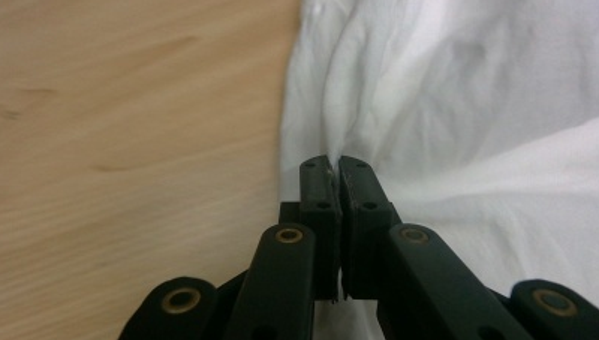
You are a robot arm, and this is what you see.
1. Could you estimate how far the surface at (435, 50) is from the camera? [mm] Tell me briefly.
Depth: 129 millimetres.
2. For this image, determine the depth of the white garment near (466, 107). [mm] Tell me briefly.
110 millimetres.
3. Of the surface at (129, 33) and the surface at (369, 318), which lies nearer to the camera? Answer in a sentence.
It's the surface at (369, 318).
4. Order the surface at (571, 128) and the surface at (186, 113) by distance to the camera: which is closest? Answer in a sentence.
The surface at (571, 128) is closest.
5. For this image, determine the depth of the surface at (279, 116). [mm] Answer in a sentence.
I'd estimate 136 millimetres.
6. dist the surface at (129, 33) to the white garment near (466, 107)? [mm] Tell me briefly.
Close to 162 millimetres.
